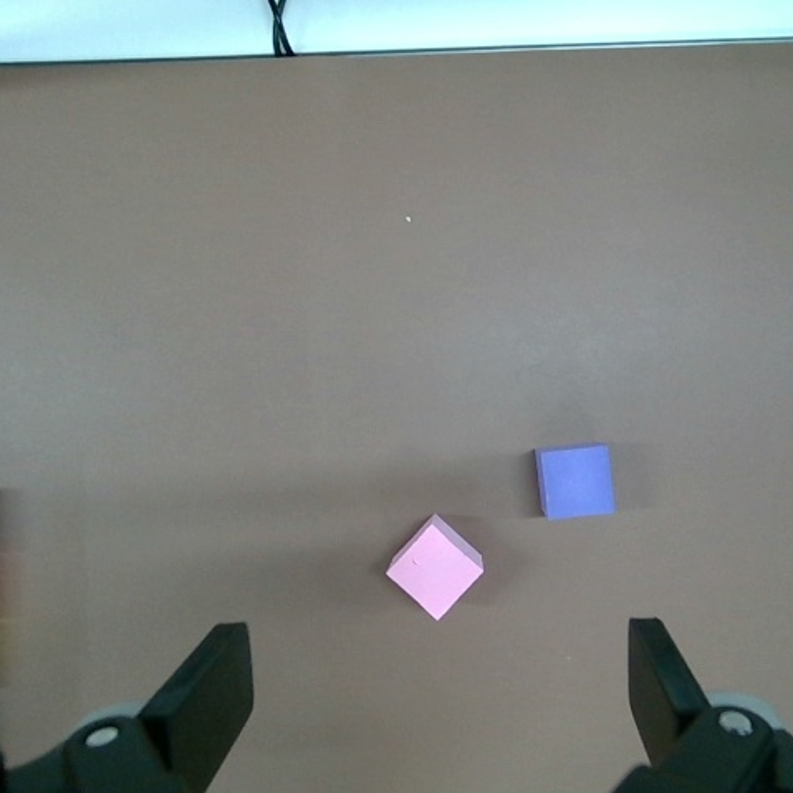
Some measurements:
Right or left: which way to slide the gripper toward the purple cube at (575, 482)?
right
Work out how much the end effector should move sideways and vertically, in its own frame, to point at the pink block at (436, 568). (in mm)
left 26 / down 134
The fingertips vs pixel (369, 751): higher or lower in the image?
higher
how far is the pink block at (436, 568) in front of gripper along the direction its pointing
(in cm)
38.2
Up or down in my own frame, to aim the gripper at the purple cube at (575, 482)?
down
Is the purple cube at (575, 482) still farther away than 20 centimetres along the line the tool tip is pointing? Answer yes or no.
yes
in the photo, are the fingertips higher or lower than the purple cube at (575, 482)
lower
